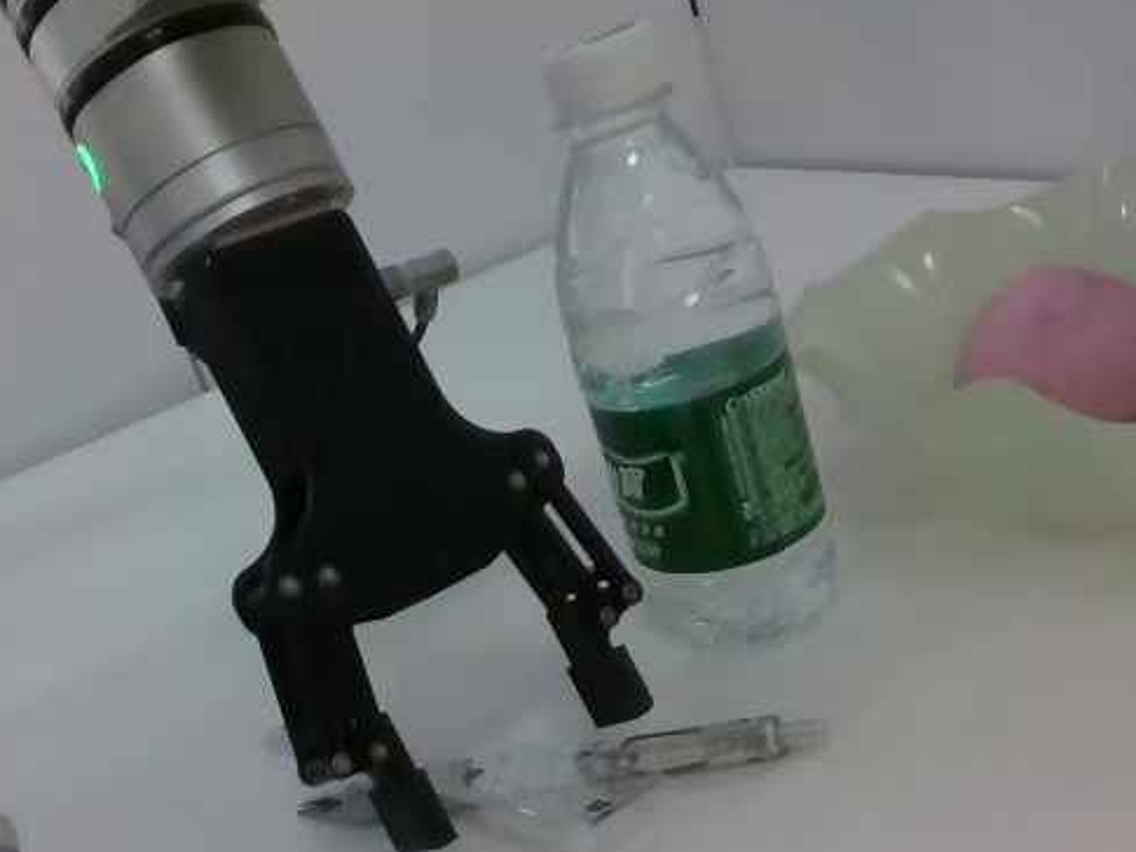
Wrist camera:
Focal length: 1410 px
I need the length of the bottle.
177 millimetres.
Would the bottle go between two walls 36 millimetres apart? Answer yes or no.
No.
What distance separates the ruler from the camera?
387 millimetres.
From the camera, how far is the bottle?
390 millimetres.
